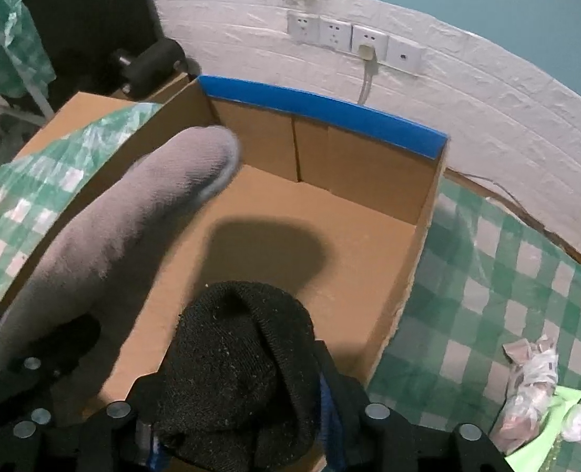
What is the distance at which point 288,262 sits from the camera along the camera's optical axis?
28.4cm

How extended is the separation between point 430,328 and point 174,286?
22.9 centimetres

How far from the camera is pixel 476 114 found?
0.630 metres

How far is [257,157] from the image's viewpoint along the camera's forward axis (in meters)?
0.328

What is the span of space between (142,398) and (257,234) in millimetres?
233

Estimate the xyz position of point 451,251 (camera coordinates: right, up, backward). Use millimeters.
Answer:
(153, -11, -281)

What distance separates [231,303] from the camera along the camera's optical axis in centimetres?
8.8

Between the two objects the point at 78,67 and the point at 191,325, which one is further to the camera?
the point at 78,67

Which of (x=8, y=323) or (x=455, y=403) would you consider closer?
(x=8, y=323)

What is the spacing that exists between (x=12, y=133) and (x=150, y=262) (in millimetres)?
1518

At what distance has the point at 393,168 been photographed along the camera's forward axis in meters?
0.247

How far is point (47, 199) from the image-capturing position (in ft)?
1.146

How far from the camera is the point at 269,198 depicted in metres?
0.321

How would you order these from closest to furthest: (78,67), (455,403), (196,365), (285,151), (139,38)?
(196,365) → (455,403) → (285,151) → (78,67) → (139,38)

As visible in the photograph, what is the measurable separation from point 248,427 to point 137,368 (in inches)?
8.55

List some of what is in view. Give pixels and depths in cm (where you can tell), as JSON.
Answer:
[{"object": "green paper", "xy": [554, 424]}, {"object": "box", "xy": [334, 254], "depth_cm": 28.4}, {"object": "bunched black sock", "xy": [244, 370], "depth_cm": 7.3}, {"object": "green-and-white checked cloth", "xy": [523, 285], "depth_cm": 27.2}]

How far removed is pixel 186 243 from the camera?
11.82 inches

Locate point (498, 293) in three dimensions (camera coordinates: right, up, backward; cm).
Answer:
(20.8, -5.0, -27.0)
